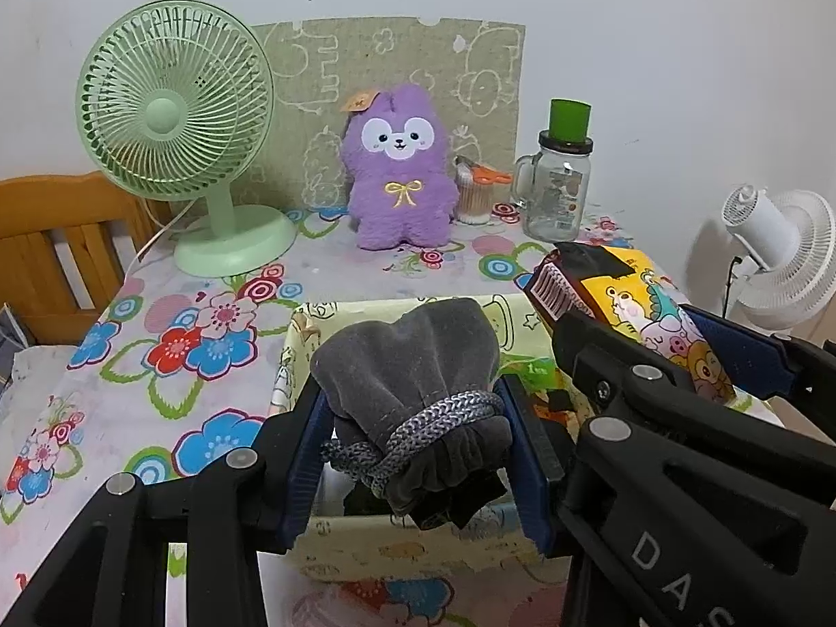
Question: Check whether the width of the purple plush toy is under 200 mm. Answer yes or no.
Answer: yes

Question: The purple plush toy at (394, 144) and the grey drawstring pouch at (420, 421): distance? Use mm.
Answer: 455 mm

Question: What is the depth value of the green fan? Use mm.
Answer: 316 mm

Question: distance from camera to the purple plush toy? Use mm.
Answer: 501 mm

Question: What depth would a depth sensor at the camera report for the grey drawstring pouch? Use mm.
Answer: 88 mm

